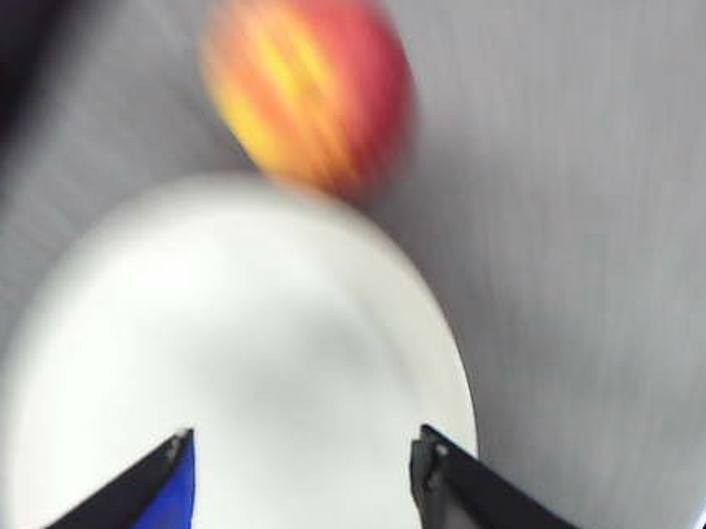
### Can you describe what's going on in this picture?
A gripper's two dark fingers, one with a blue patch, reach in over a large white plate on a grey surface. A red and yellow fruit that looks like an apple sits just past the plate's edge. The picture is blurry, and a dark shape shows in the upper left corner.

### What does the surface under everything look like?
A plain grey surface

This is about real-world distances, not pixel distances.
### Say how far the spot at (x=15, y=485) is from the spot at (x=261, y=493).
About 4.3 inches, straight-line.

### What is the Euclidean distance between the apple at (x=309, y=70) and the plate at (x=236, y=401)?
Best guess: 5.4 inches.

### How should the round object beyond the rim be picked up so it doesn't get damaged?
Grip gently around its sides

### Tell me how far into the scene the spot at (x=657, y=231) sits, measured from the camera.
11.0 inches from the camera.

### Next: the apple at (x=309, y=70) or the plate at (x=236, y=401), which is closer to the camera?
The apple is the nearer one.

